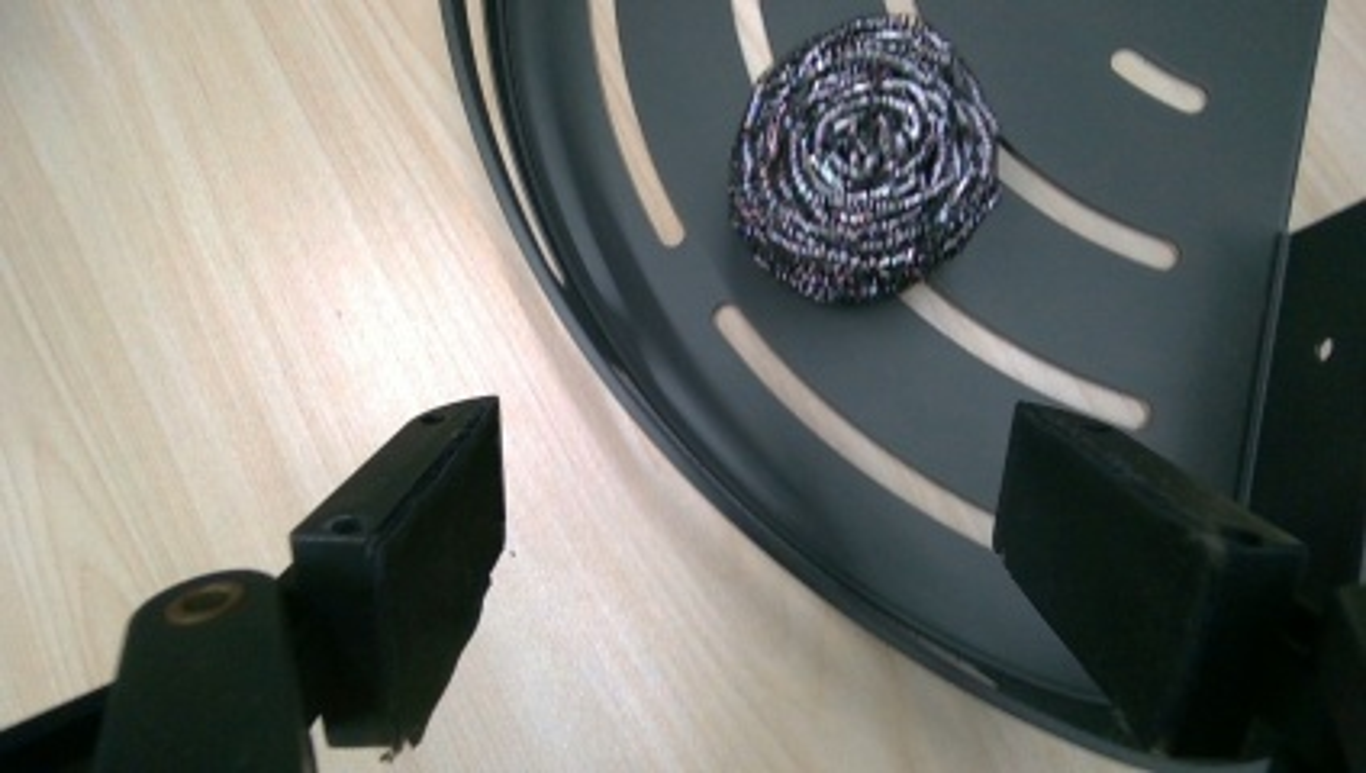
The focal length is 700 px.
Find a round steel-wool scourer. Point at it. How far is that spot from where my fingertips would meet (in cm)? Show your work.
Where the fingertips would meet: at (737, 426), depth ≈ 11.2 cm
Round steel-wool scourer: at (865, 188), depth ≈ 14.6 cm
Ahead = object depth − fingertip depth = 14.6 − 11.2 = 3.4 cm
Right of the fingertips ≈ 2.9 cm
Down from the fingertips ≈ -4.8 cm
Distance = √(ahead² + right² + down²) = √(3.4² + 2.9² + (-4.8)²) = 6.6 cm
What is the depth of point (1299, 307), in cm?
16.0
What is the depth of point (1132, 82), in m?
0.178
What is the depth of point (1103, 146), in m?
0.178
